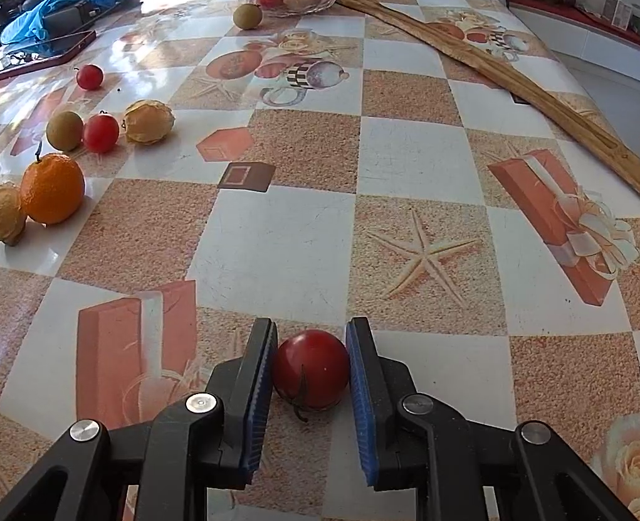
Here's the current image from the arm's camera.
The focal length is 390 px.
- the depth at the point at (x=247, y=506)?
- 9.7cm
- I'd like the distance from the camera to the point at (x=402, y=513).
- 9.5cm
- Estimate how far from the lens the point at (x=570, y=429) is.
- 10.5cm
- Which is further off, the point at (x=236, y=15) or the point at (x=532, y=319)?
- the point at (x=236, y=15)
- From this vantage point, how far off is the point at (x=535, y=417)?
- 11.0cm
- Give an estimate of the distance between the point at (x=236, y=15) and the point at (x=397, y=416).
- 34.7cm
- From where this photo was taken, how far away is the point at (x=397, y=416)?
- 7.6cm
